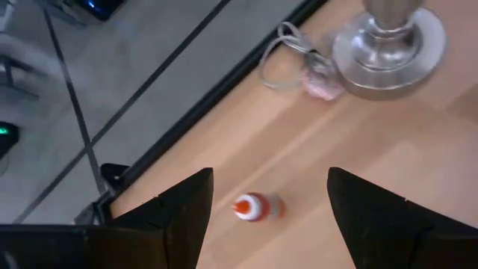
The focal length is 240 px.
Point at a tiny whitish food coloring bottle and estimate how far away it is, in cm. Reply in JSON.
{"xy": [256, 206], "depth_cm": 25.8}
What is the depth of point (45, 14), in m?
2.703
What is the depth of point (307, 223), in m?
0.322
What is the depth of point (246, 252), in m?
0.345
